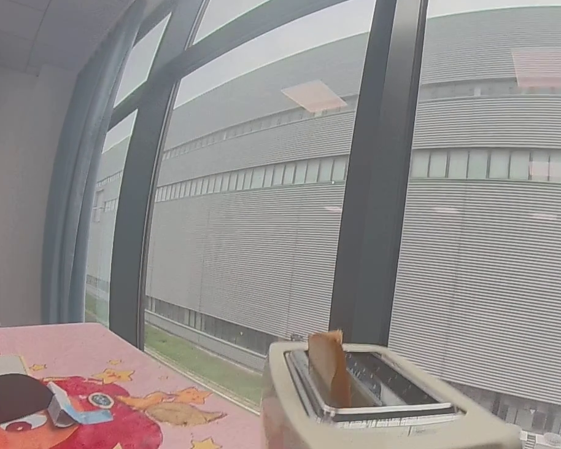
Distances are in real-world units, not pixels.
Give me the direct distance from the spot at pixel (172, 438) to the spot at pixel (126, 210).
1.576 m

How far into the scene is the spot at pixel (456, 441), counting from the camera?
0.106 m

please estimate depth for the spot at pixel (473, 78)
0.668 m

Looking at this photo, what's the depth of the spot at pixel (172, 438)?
0.365 m

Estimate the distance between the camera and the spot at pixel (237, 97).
1.370 m

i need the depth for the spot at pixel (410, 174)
0.729 m

